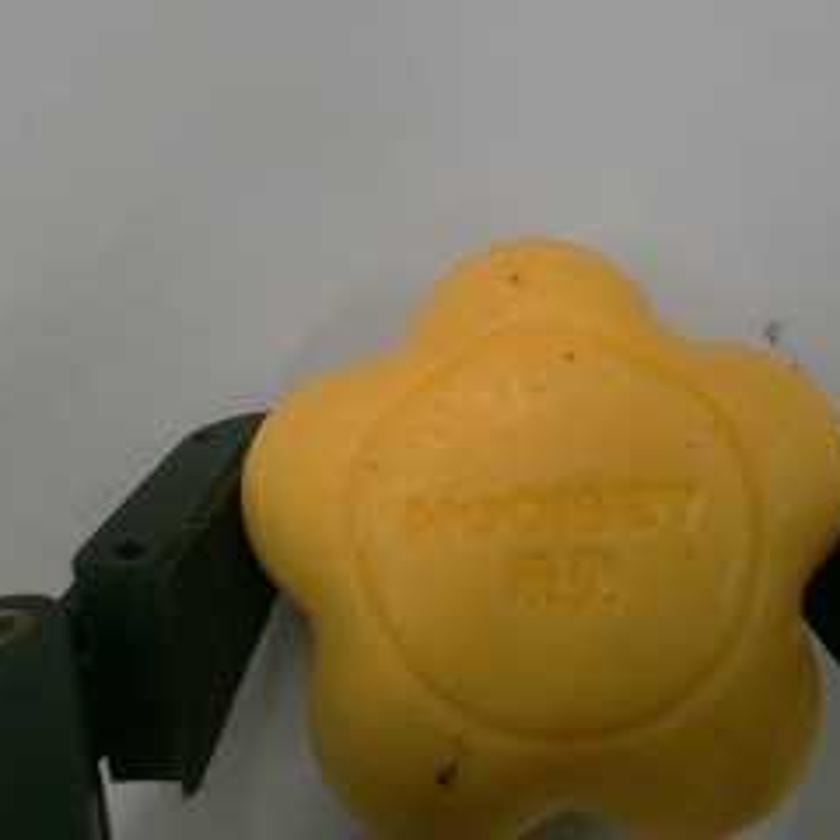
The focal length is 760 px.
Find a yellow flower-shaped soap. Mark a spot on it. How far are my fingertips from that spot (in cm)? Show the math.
Where the fingertips would meet: pixel (513, 470), depth ≈ 11.4 cm
Yellow flower-shaped soap: pixel (547, 495), depth ≈ 6.4 cm
Ahead = object depth - fingertip depth = 6.4 - 11.4 = -5.0 cm
Right of the fingertips ≈ -0.1 cm
Down from the fingertips ≈ -0.1 cm
Total distance = sqrt(ahead^2 + right^2 + down^2) = sqrt((-5.0)^2 + (-0.1)^2 + (-0.1)^2) = 5.0 cm
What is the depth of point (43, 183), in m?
0.122
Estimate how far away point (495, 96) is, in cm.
12.2
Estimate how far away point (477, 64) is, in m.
0.123
